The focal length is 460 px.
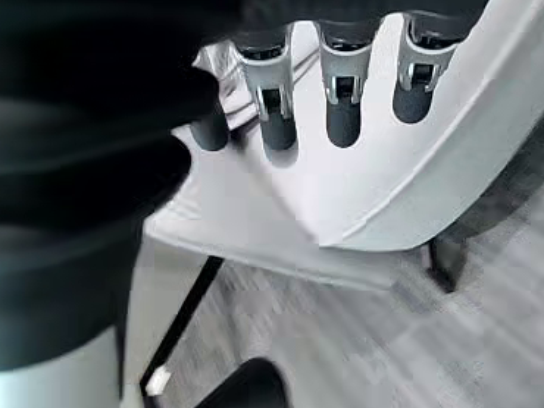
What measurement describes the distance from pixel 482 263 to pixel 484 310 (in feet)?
0.259

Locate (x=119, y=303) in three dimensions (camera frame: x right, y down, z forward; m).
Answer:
(-0.021, 0.014, 0.070)

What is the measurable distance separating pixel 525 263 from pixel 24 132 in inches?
32.57

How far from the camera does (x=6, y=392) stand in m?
0.065

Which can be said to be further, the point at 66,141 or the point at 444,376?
the point at 444,376

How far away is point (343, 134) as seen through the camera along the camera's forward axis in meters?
0.274

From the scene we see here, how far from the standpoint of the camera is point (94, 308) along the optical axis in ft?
0.214

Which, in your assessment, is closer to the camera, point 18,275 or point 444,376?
point 18,275

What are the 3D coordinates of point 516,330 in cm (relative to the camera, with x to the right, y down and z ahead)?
(39.8, 20.7, 73.3)

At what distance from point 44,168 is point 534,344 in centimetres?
82.5

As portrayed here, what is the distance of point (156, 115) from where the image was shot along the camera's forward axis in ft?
0.182

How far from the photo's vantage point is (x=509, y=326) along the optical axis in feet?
2.437

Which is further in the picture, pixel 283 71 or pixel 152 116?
pixel 283 71

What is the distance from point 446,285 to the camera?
2.709 feet

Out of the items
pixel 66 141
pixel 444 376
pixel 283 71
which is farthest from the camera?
pixel 444 376

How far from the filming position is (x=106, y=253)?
0.060 metres

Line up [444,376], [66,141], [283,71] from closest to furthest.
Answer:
[66,141]
[283,71]
[444,376]

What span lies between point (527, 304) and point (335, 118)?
663 mm

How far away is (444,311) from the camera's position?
822 mm

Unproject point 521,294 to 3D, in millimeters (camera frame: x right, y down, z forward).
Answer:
(410, 149, 738)

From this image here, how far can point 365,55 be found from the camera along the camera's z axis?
13.3cm

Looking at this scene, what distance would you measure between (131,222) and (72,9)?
0.026 metres

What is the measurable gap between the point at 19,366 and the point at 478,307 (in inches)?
32.74
